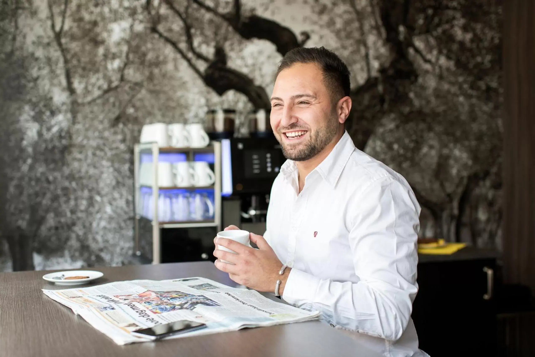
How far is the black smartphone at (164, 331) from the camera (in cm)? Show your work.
Edge pixels: (132, 332), (206, 325)
Real span across the line of sight: about 14.9 cm
Apparent span = sqrt((206 - 132)^2 + (332 - 325)^2) = 74 px
Focal length: about 550 px
Depth = focal length * real span / apparent span = 550 * 14.9 / 74 = 110.7 cm
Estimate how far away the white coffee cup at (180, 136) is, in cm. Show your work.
Edge pixels: (179, 123), (179, 147)
Real span across the line of sight: about 16.4 cm
Apparent span = 147 - 123 = 24 px
Depth = focal length * real span / apparent span = 550 * 16.4 / 24 = 375.8 cm
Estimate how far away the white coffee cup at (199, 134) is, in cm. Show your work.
Edge pixels: (197, 123), (197, 147)
Real span across the line of sight: about 16.8 cm
Apparent span = 147 - 123 = 24 px
Depth = focal length * real span / apparent span = 550 * 16.8 / 24 = 385.0 cm
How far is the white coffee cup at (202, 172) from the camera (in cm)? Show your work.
Edge pixels: (203, 161), (203, 186)
Real span across the line of sight: about 16.9 cm
Apparent span = 186 - 161 = 25 px
Depth = focal length * real span / apparent span = 550 * 16.9 / 25 = 371.8 cm
